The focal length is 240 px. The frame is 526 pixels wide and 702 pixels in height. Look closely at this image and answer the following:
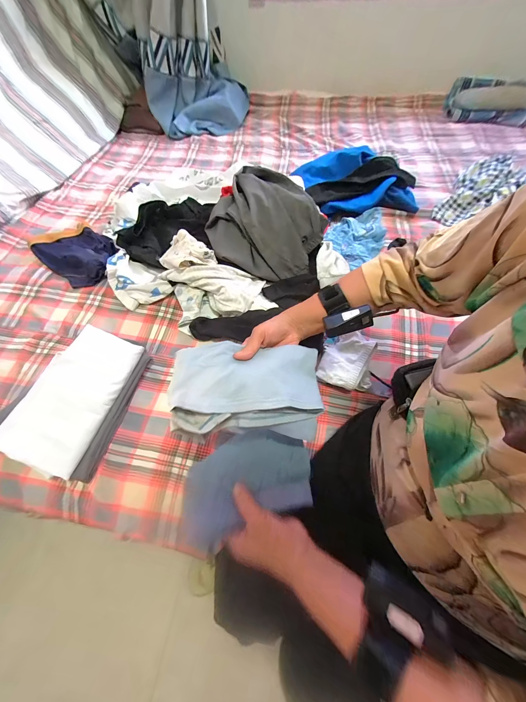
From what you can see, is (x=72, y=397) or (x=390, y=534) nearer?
(x=390, y=534)

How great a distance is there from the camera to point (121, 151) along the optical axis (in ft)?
3.360

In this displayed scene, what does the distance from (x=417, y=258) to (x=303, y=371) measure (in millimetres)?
215

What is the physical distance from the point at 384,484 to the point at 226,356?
0.277 m

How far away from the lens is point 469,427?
0.683ft

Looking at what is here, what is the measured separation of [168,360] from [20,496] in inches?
13.92

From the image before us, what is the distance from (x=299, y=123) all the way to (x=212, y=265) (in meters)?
1.034

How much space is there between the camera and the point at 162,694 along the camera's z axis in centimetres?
65.3

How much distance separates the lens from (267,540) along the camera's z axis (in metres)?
0.287

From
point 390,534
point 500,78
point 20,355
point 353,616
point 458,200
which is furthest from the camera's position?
point 500,78

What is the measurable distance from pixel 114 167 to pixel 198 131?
424 mm

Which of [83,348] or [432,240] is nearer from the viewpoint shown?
[432,240]

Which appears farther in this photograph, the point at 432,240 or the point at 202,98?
the point at 202,98

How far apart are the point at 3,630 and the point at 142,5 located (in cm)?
203.8

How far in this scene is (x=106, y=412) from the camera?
1.524ft

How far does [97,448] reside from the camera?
45.3 cm

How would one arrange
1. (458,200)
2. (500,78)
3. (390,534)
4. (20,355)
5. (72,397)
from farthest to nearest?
(500,78) → (458,200) → (20,355) → (72,397) → (390,534)

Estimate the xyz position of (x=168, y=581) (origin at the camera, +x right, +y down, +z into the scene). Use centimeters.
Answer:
(-32.8, 79.5, 83.4)

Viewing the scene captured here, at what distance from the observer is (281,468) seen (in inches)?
14.23

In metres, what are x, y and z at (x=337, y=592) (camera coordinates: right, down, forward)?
(0.079, 0.255, 0.255)

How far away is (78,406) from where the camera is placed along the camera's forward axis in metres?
0.447

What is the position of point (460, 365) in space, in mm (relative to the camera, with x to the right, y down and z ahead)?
(181, 13, 222)

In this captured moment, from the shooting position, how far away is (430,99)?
1120 mm
